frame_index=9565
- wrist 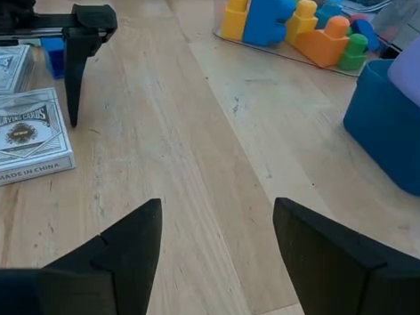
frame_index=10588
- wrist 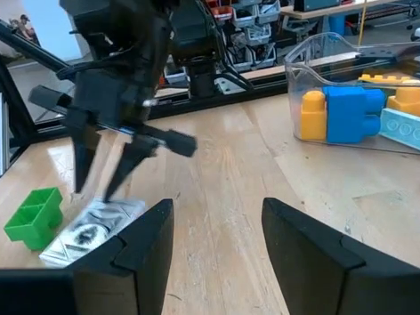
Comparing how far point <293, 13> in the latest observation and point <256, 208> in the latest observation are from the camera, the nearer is point <256, 208> in the latest observation.
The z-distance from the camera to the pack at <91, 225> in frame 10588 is 0.28m.
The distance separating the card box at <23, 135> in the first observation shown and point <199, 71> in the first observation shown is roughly 0.21m.
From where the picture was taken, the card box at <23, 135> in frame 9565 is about 0.21m away.
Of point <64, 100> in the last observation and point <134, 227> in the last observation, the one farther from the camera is point <64, 100> in the last observation.
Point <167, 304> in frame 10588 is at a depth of 0.22m.
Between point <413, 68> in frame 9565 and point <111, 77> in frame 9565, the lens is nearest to point <413, 68> in frame 9565.
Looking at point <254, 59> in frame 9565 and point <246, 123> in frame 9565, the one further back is point <254, 59> in frame 9565.
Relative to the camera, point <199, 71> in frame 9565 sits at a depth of 0.35m.
